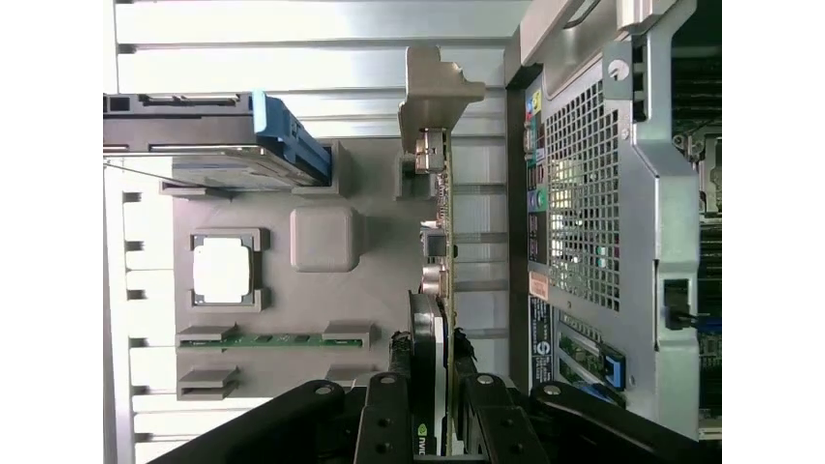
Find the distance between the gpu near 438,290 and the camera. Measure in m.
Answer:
0.152
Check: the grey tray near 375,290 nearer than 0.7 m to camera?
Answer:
Yes
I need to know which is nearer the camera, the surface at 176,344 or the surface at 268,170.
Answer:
surface at 268,170
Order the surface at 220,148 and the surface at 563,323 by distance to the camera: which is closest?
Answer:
surface at 220,148
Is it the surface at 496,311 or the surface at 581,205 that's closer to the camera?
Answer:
surface at 581,205
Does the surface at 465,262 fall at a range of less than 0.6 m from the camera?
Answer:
Yes
